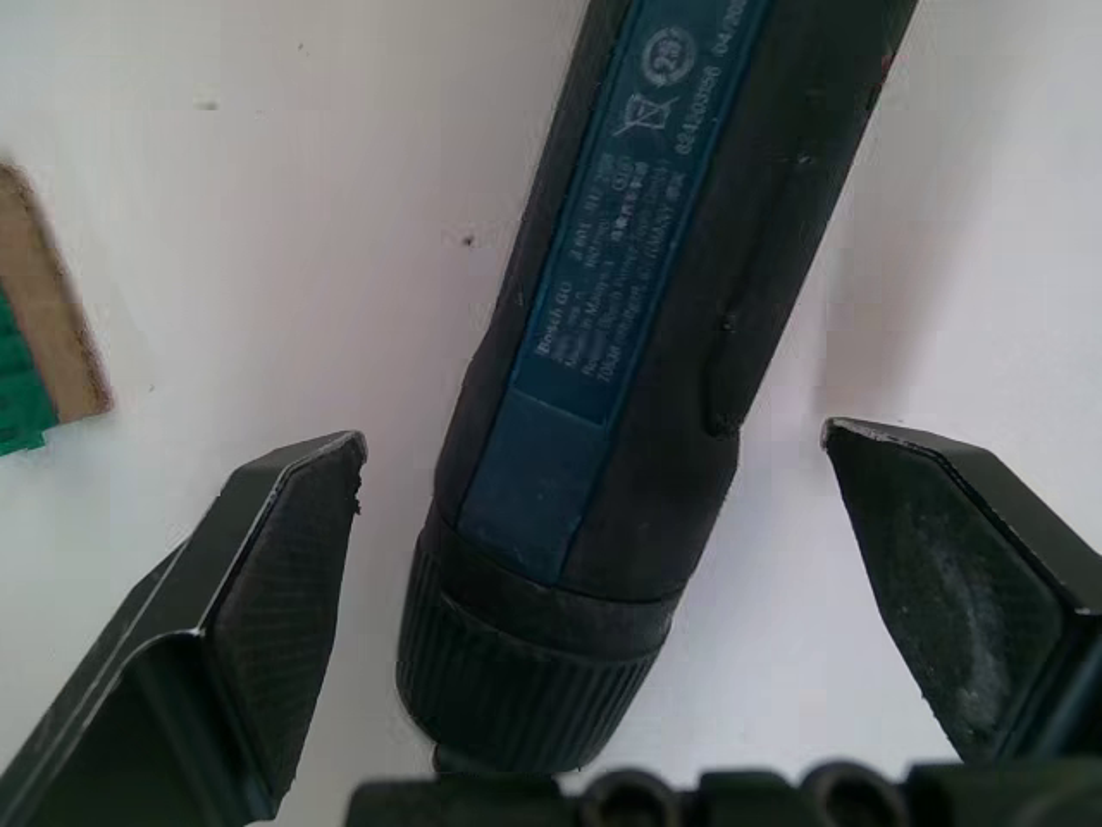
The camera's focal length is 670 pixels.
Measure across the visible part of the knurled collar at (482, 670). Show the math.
Actual size ≈ 3.3 cm
Edge pixels: (404, 636), (613, 729)
Size in pixels = √((613 - 404)² + (729 - 636)²) = 229 px
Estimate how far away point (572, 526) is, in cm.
8.1
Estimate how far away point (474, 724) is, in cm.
9.1
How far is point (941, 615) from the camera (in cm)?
7.6
